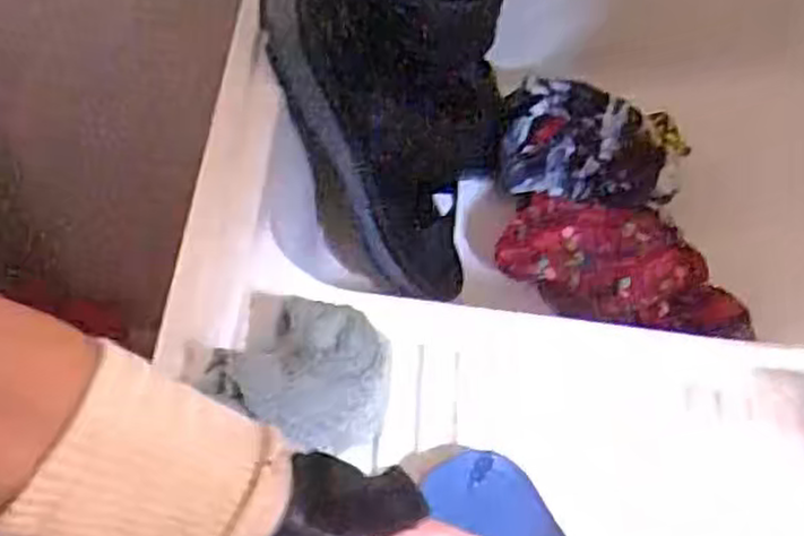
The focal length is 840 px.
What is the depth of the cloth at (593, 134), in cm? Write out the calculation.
Edge pixels: (501, 136), (689, 152)
True size ≈ 16.5 cm
Size in pixels = √((689 − 501)² + (152 − 136)²) = 189 px
Distance from the camera = focal length × true size ÷ size in pixels = 840 × 16.5 ÷ 189 = 73.3 cm
